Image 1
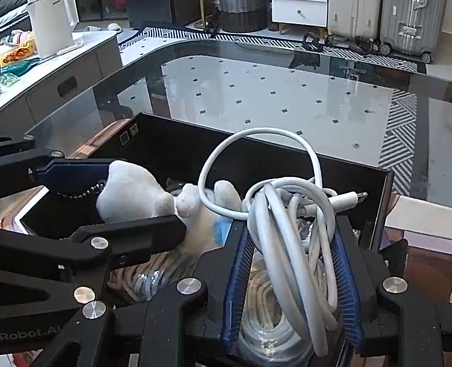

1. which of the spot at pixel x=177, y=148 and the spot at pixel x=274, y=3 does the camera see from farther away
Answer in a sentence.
My answer is the spot at pixel x=274, y=3.
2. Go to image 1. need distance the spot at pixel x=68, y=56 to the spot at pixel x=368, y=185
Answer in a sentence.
They're about 104.3 centimetres apart.
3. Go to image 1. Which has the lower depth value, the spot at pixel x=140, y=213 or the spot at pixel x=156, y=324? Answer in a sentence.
It looks like the spot at pixel x=156, y=324 is nearer.
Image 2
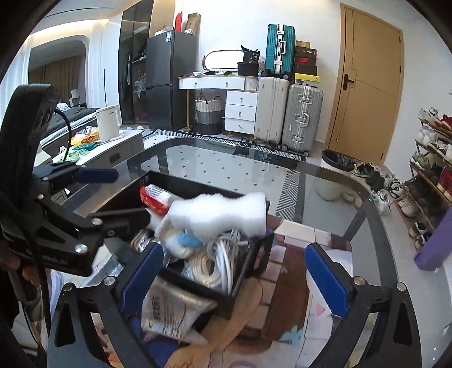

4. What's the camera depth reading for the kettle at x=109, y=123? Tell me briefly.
Depth: 80.7 centimetres.
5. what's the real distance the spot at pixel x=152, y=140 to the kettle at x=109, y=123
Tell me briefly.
Estimated: 108.2 centimetres.
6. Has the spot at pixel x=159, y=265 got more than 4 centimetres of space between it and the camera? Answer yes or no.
Yes.
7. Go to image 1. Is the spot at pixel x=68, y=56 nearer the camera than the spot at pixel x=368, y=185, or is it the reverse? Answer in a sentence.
The spot at pixel x=368, y=185 is closest.
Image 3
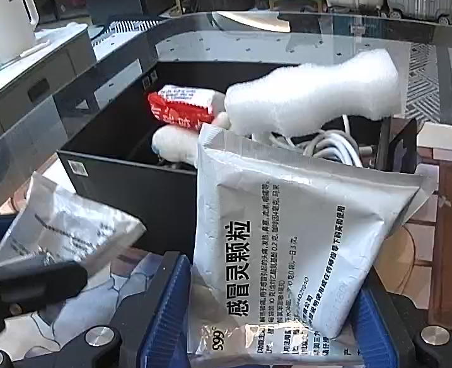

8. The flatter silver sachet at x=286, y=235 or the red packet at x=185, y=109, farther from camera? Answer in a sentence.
The red packet is farther.
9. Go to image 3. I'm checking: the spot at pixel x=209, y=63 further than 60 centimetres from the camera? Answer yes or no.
No.
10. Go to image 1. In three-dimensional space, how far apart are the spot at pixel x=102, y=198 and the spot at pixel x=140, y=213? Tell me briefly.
~2.5 centimetres
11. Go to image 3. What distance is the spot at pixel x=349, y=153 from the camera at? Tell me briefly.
About 16.0 centimetres.
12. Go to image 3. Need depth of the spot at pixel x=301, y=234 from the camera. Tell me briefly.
Somewhere near 10.7 centimetres.
